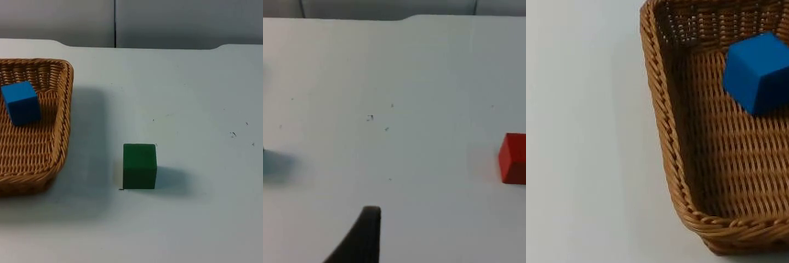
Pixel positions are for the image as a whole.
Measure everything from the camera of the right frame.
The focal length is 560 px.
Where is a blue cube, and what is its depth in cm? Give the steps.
Location: (761, 72)
Endpoints: (736, 100), (785, 45)
Apparent size = sqrt((785 - 736)**2 + (100 - 45)**2) = 74 px
Actual size ~ 6.9 cm
Depth = focal length * actual size / apparent size = 560 * 6.9 / 74 = 52.2 cm
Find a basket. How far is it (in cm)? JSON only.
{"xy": [670, 119], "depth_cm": 46.3}
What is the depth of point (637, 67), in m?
0.60
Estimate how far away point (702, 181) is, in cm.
49.1
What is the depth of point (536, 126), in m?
0.53
